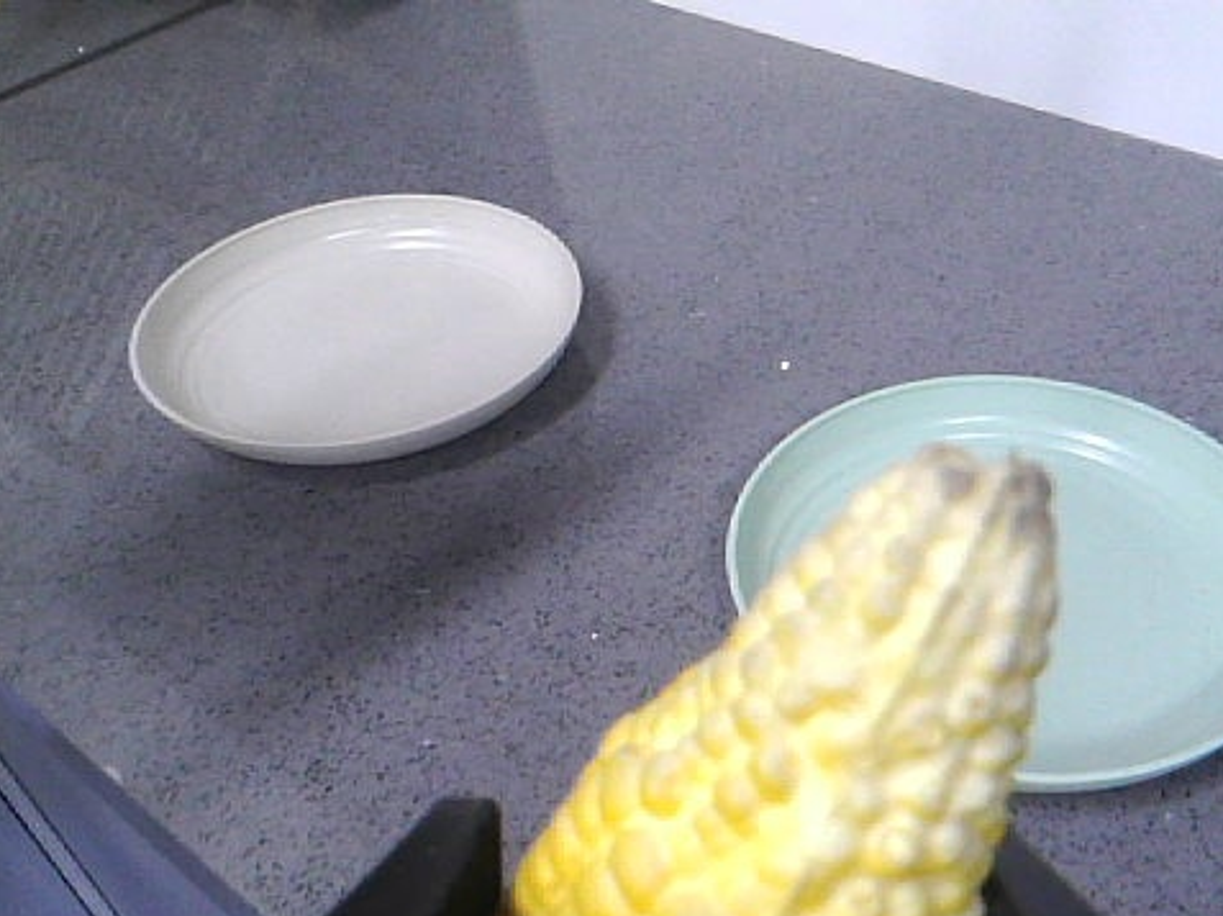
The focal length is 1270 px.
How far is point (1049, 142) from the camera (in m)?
0.691
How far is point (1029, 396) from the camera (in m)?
0.495
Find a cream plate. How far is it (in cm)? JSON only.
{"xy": [367, 327], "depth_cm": 60.6}
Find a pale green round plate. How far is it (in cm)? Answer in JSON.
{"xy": [1188, 570], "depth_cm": 44.3}
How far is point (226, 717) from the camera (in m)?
0.449
